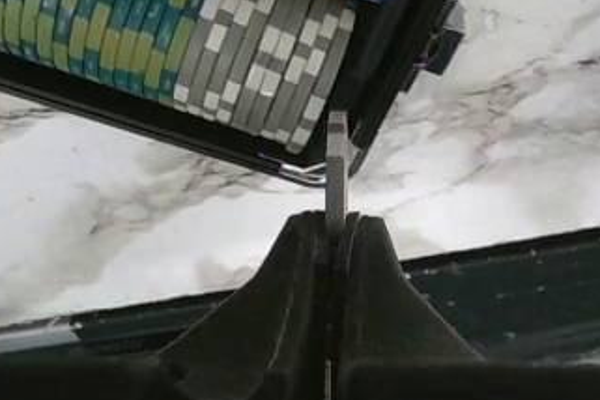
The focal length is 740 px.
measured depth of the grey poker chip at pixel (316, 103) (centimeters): 16.3
